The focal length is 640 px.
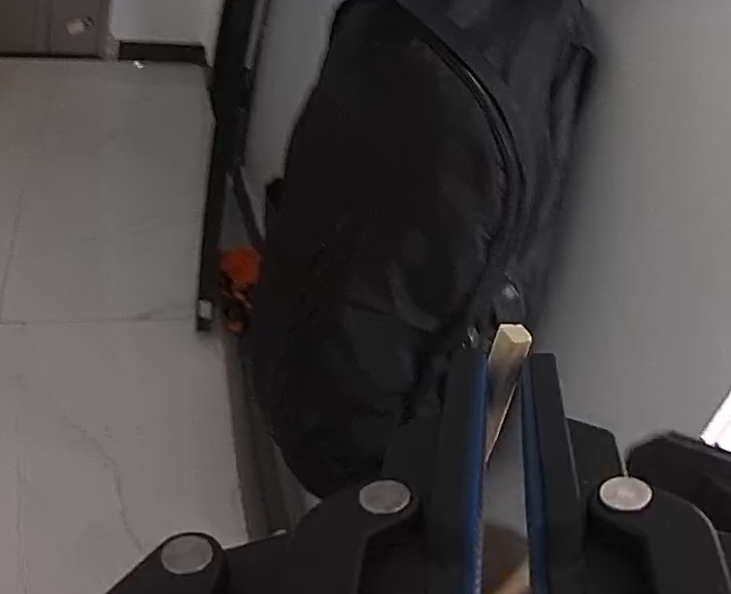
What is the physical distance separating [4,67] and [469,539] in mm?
2309

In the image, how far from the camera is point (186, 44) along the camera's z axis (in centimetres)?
216.5

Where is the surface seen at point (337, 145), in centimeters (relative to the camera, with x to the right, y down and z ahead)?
(-2.1, -10.5, 43.9)

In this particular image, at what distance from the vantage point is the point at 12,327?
1.004 metres

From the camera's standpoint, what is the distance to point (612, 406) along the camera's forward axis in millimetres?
410

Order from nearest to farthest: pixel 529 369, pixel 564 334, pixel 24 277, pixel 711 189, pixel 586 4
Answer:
pixel 529 369 → pixel 711 189 → pixel 586 4 → pixel 564 334 → pixel 24 277

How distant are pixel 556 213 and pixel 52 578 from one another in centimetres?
74.1

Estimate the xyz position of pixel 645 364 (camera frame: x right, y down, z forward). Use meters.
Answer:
(0.177, 0.047, 0.377)

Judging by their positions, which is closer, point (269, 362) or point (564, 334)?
point (564, 334)

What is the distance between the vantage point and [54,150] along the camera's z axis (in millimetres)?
1502

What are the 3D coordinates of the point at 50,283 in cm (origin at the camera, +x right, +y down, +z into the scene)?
(-61.3, -0.9, 111.9)

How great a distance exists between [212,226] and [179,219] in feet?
1.314

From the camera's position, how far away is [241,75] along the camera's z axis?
0.857 metres

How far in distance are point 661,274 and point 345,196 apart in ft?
0.695

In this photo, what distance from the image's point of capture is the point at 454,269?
0.371m

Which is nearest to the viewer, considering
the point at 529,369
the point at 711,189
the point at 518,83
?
the point at 529,369

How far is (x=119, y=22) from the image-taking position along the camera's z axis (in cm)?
204.4

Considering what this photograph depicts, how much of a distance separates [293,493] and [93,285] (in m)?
0.581

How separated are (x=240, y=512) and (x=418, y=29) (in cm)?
69.6

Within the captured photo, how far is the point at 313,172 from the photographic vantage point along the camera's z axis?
18.67 inches

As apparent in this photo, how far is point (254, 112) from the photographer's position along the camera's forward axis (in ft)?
4.499

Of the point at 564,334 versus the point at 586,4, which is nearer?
the point at 586,4

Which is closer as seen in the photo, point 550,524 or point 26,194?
point 550,524
